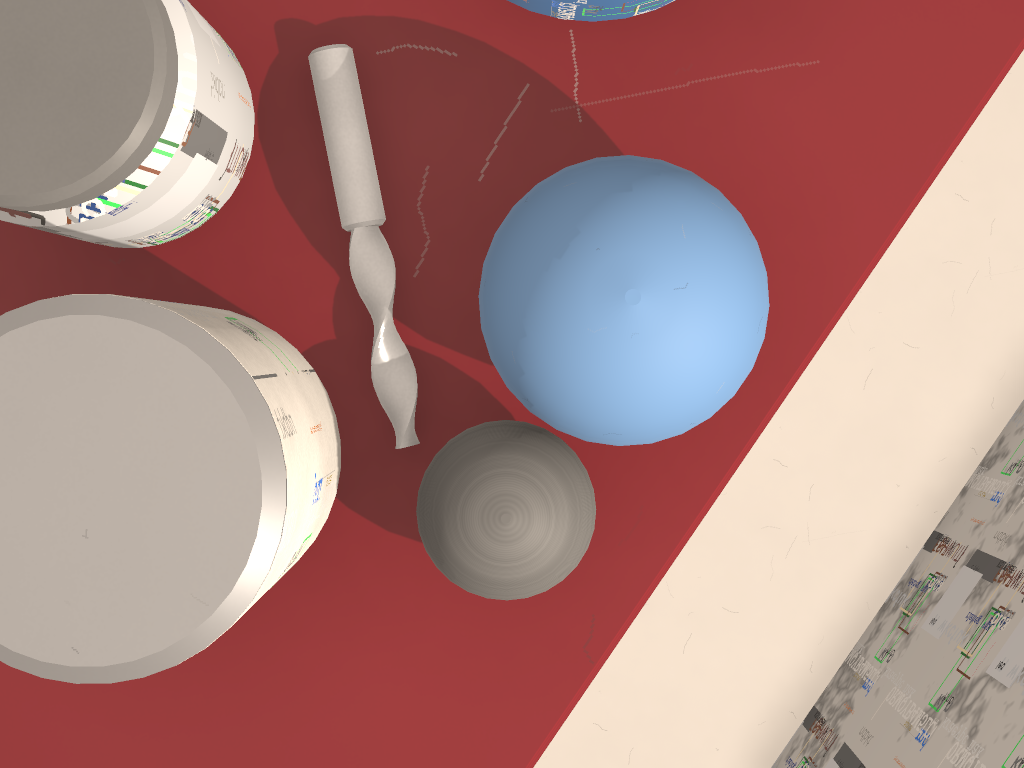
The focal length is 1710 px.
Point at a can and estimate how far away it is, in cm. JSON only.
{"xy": [149, 480], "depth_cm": 31.8}
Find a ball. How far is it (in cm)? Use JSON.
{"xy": [624, 300], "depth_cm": 36.1}
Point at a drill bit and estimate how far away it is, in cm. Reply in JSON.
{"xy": [365, 229], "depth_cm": 41.8}
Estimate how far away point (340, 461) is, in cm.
42.3
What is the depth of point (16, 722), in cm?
43.0
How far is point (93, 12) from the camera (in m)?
0.32
